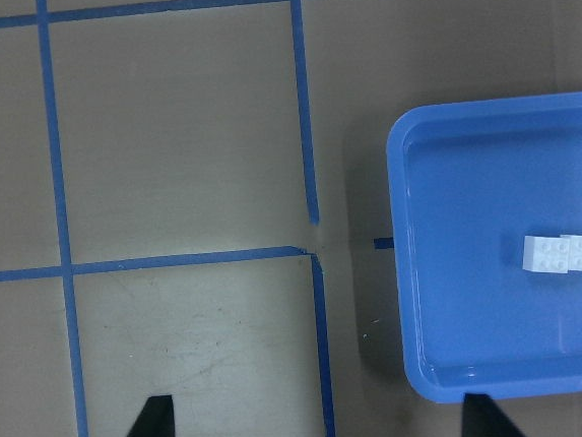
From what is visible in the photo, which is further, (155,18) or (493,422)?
(155,18)

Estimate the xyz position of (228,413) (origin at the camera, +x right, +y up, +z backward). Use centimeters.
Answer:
(-6.1, -18.9, -45.2)

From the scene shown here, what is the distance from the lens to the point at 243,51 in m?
0.450

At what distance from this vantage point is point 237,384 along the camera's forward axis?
0.452m

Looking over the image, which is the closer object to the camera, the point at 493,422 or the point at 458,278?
the point at 493,422

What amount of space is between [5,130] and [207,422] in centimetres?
34.3

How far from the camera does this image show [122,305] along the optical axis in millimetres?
452

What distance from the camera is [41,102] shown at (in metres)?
0.451

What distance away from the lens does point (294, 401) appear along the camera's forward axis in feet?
1.484

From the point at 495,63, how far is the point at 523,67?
27 millimetres

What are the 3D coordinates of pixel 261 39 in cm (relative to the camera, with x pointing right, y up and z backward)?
(-2.8, 17.0, -45.0)

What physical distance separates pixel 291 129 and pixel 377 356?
0.763 feet

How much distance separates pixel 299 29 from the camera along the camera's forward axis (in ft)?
1.476

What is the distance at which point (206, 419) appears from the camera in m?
0.452

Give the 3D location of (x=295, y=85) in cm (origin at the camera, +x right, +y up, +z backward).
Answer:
(0.4, 12.6, -45.0)

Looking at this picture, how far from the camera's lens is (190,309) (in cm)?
45.2

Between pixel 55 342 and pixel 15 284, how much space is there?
0.226 ft

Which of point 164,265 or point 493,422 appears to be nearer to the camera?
point 493,422

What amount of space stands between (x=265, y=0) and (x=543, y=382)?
43.2 centimetres

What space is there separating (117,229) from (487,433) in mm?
396

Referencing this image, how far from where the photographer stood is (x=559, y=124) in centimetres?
44.5
